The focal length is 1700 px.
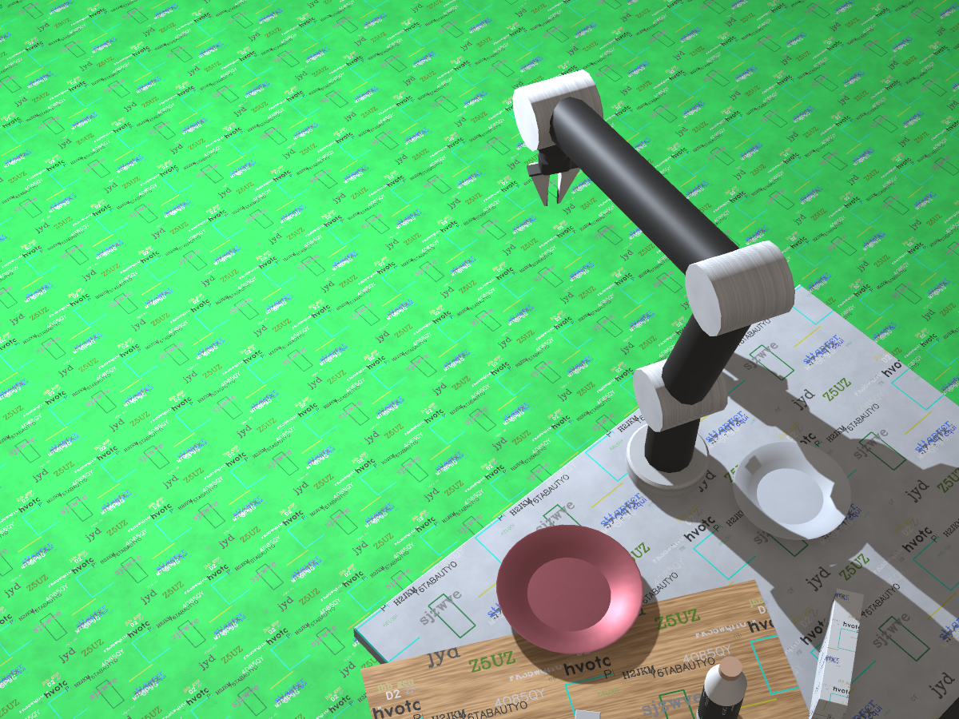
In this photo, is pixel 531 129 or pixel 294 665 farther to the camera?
pixel 294 665

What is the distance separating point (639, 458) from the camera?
8.518 feet

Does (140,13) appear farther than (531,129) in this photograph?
Yes

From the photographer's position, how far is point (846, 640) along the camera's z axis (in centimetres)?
234.4

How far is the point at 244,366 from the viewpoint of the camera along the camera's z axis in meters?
3.796

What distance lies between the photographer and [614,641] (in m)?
2.421

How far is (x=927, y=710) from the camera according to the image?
2.389 m

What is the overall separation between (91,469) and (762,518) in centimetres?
164.3

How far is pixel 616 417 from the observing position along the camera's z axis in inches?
146.75

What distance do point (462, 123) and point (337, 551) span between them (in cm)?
126.9

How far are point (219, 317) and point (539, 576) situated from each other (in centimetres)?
159.0

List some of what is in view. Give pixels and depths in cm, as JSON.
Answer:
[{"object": "box", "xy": [837, 656], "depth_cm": 232.9}, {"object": "plate", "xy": [570, 589], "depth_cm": 249.2}]

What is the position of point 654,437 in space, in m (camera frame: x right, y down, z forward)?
(0.260, 0.116, 2.533)

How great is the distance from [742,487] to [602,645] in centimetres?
35.3

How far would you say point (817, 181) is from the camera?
4164mm

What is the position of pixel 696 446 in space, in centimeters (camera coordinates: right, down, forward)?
(33.3, 13.4, 261.1)

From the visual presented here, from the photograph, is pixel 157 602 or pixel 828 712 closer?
pixel 828 712

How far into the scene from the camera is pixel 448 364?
3808 mm
